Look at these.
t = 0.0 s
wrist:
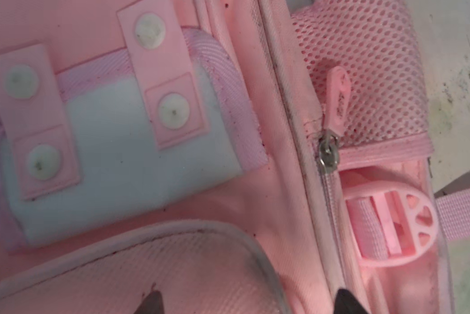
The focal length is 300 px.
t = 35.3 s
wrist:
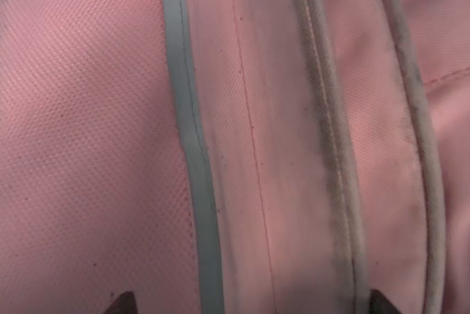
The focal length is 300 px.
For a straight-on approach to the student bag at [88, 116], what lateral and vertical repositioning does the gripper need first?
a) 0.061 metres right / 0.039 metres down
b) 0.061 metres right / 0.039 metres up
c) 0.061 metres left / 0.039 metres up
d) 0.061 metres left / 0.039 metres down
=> c)
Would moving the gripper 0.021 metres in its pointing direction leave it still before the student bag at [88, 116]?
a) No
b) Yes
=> b)
